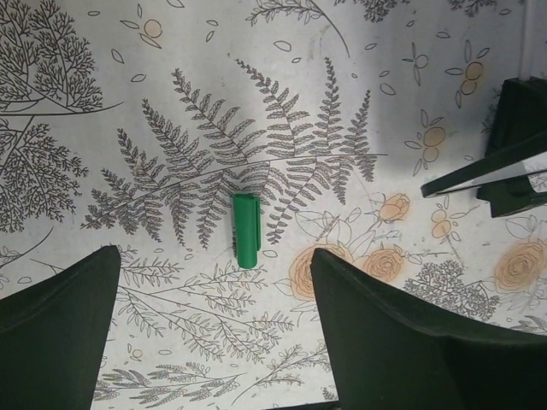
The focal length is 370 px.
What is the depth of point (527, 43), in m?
0.185
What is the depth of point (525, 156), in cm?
11.8
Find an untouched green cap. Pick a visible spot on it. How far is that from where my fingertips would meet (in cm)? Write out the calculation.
Where the fingertips would meet: at (216, 255), depth ≈ 14.9 cm
Untouched green cap: at (246, 231), depth ≈ 19.1 cm
Ahead = object depth − fingertip depth = 19.1 − 14.9 = 4.2 cm
Right of the fingertips ≈ 1.5 cm
Down from the fingertips ≈ -0.7 cm
Distance = √(ahead² + right² + down²) = √(4.2² + 1.5² + (-0.7)²) = 4.5 cm
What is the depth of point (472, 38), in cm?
17.9
